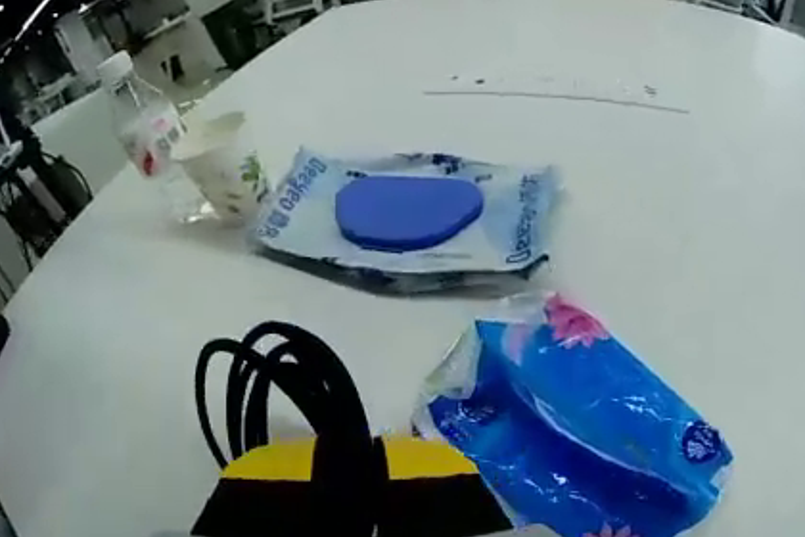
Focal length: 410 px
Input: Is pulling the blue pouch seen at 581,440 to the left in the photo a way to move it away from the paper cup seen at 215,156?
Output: No
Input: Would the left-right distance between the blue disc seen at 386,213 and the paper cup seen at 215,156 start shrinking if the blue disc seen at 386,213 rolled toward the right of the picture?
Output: No
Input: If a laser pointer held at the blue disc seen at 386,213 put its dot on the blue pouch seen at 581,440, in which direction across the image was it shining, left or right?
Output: Right
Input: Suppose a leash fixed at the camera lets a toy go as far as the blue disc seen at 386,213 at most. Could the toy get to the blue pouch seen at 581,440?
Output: Yes
